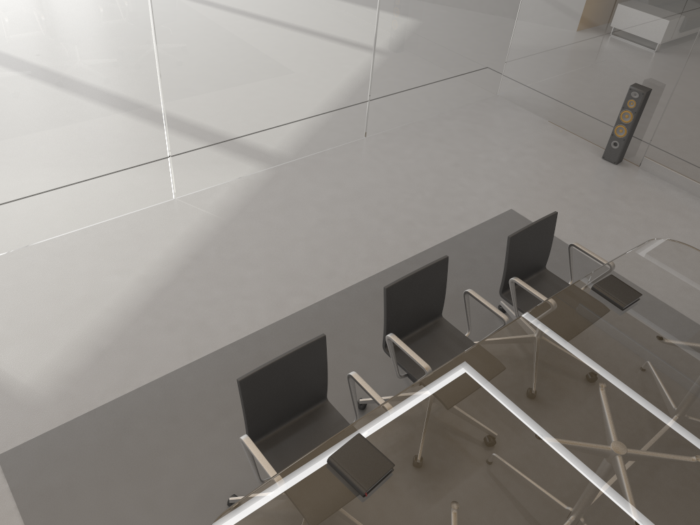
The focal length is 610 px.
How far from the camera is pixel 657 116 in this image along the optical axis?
5.25 m

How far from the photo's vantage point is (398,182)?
5.01 metres

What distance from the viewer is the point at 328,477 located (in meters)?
2.12

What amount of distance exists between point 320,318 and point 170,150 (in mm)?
1701

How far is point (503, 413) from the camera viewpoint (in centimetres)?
240

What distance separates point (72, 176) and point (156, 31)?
109 cm

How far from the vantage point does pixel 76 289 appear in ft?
12.3

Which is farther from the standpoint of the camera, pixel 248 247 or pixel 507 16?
pixel 507 16

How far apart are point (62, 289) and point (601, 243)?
12.4 feet

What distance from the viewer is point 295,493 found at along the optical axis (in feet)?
6.79

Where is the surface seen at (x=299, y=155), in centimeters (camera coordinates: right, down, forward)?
(-43, -91, 516)

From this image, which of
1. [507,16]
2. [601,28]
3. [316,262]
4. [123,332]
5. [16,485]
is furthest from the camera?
[507,16]

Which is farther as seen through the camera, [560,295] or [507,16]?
[507,16]

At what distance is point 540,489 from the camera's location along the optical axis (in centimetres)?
215

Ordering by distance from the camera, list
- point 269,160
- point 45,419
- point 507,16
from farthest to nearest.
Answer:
point 507,16 → point 269,160 → point 45,419

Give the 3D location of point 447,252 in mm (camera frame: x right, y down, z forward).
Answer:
(697, -71, 4335)

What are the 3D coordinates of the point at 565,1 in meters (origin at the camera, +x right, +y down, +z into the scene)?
(1.97, -2.39, 5.53)

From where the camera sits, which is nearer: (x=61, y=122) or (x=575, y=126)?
(x=61, y=122)

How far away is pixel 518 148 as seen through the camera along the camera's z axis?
5633mm

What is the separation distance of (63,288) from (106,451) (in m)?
1.27

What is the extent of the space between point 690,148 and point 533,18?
193cm

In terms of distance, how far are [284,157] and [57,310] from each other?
221cm

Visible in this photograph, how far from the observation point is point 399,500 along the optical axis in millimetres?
2077
